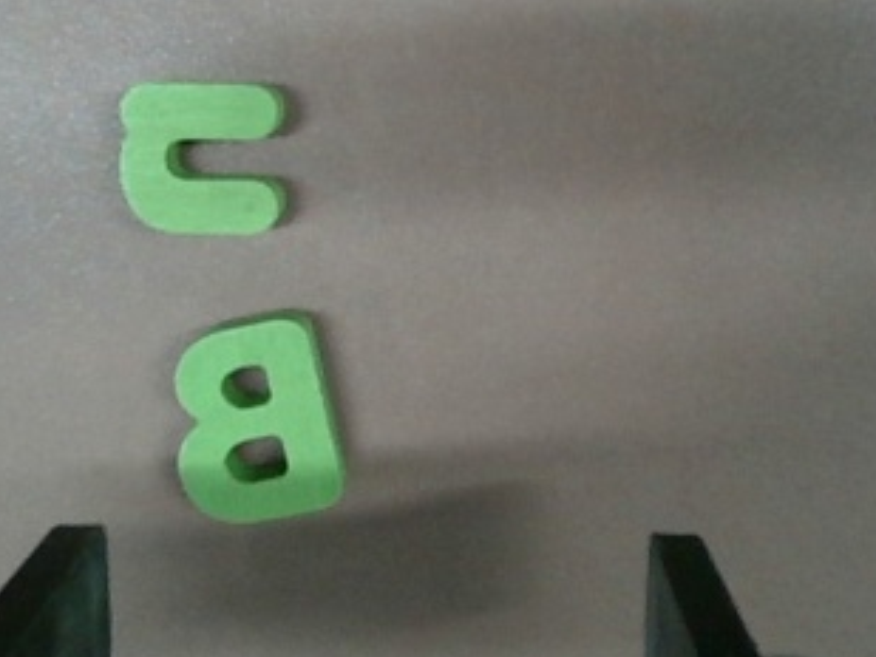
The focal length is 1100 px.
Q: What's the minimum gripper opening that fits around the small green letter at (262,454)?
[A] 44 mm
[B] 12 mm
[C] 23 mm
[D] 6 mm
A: [C]
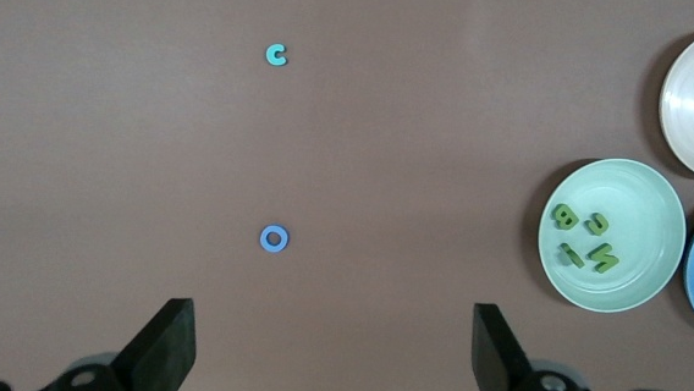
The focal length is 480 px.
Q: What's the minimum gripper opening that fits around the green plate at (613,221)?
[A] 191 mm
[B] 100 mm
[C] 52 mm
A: [A]
